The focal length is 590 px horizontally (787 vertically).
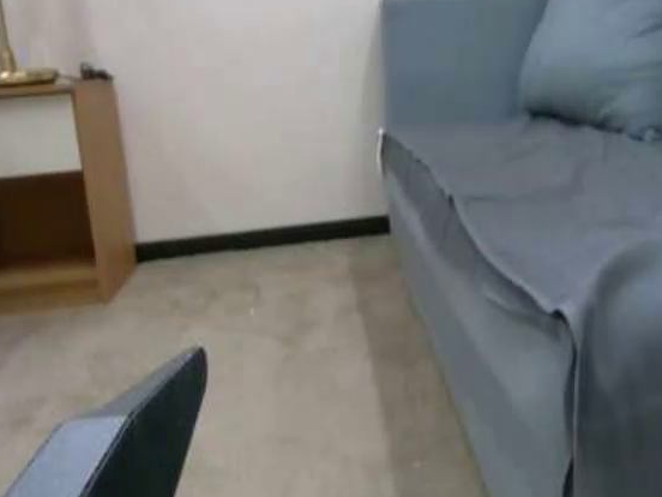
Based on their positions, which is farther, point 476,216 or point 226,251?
point 226,251

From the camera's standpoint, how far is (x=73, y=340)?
1456 mm

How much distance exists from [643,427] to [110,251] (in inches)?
61.55

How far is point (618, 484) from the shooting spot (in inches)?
16.22

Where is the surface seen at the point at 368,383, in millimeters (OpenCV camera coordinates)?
(73, 191, 1105)

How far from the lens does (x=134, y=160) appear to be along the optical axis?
6.262 feet

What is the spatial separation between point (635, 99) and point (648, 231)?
64.9cm

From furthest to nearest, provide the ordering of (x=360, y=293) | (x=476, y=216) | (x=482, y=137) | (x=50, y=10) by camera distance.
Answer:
(x=50, y=10) > (x=360, y=293) > (x=482, y=137) > (x=476, y=216)

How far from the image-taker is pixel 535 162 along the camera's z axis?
0.948 meters

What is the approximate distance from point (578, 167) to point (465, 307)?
306 millimetres

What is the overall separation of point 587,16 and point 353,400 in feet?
2.784

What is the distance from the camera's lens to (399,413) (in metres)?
0.999

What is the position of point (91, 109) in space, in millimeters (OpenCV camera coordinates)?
(-630, -275, 1661)

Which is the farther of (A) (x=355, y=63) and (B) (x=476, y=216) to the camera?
(A) (x=355, y=63)

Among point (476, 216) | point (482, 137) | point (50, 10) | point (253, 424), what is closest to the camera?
point (476, 216)

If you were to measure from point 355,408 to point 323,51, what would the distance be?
1.073m

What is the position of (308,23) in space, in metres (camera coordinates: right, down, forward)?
(-0.062, -0.517, 1.853)

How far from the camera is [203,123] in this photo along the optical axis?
6.218 ft

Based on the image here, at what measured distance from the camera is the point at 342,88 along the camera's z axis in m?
1.890

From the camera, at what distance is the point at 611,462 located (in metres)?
0.410

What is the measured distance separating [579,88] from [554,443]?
0.952 meters

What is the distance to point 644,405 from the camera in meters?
0.405

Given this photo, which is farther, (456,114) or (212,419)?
(456,114)
